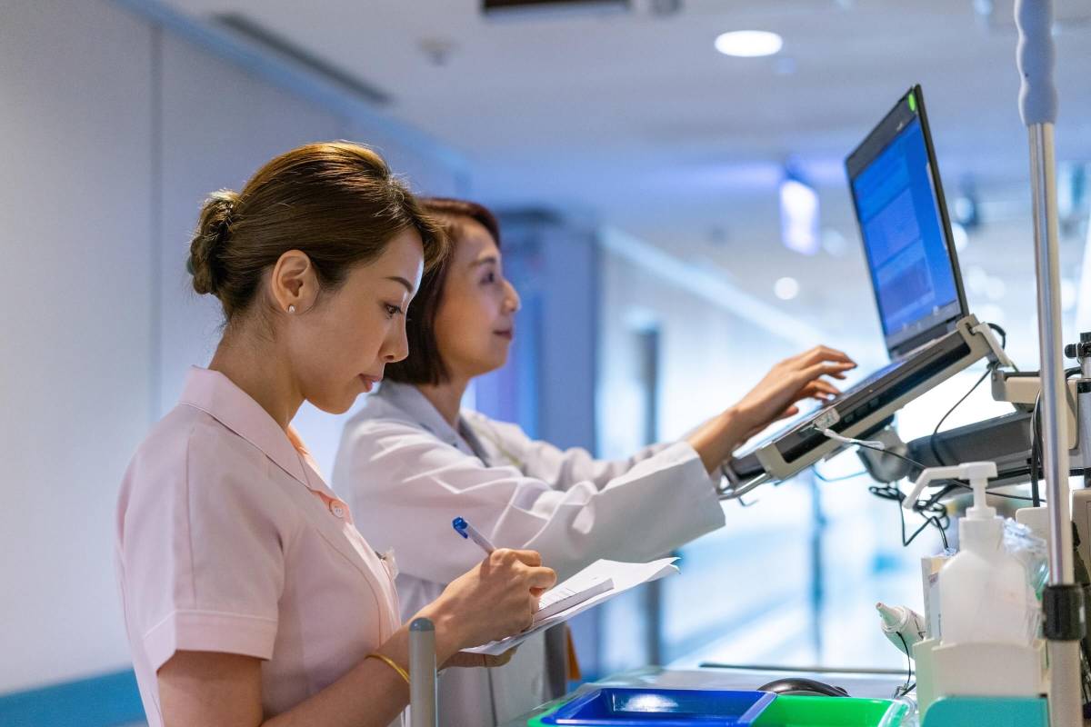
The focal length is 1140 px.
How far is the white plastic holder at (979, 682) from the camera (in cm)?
100.3
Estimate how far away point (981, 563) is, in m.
1.00
